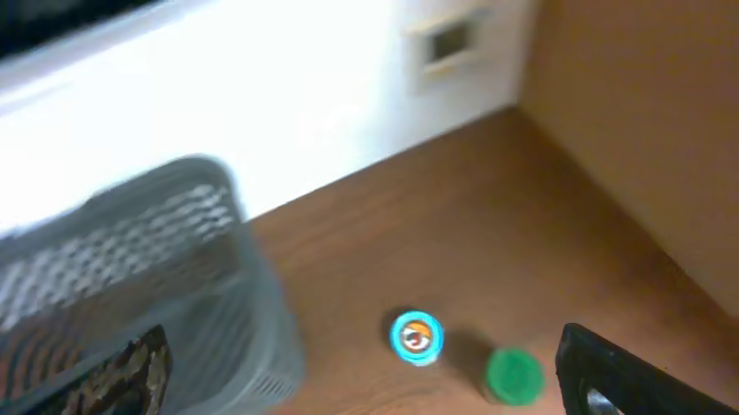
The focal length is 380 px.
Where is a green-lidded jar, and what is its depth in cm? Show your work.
Pixel: (514, 374)
Edges: (485, 376), (543, 376)
Size in the image = 543 − 485 = 58 px
True size ≈ 6.8 cm
Distance from the camera = focal length × true size ÷ size in the image = 380 × 6.8 ÷ 58 = 44.6 cm
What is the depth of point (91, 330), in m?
0.56
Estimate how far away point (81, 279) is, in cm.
49.7
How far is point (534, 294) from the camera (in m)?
0.58
